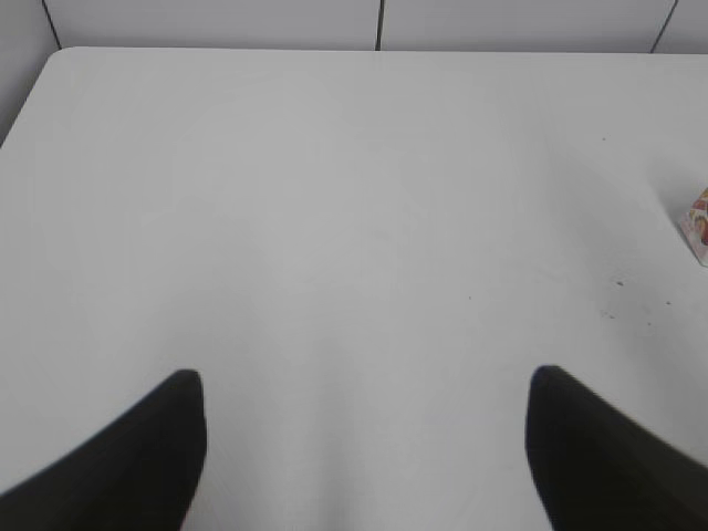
> How far from the camera would you say the point at x=559, y=466 is?
Looks like 0.10 meters.
> How far does the camera sit from the point at x=655, y=54?
0.73 meters, roughly.
> Give me the depth of the point at x=416, y=410.
Its depth is about 0.37 meters.
> In this picture, how far from the camera is the point at x=267, y=188?
Looks like 0.51 meters.
> Estimate depth: the point at x=313, y=186.
Roughly 0.51 meters.
